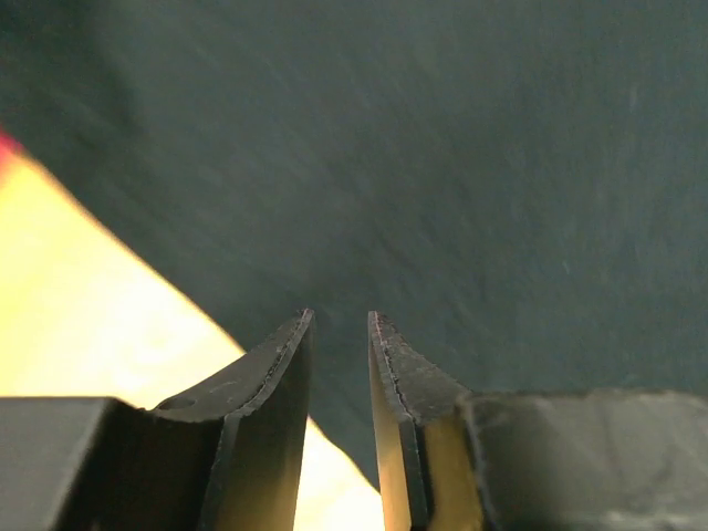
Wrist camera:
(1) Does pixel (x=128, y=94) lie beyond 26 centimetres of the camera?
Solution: no
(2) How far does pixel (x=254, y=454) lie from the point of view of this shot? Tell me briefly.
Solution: I'd say 7.0 centimetres.
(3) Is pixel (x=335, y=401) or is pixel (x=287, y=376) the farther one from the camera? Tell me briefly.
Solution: Pixel (x=335, y=401) is farther.
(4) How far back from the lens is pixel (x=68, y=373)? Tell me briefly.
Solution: About 23.2 centimetres.
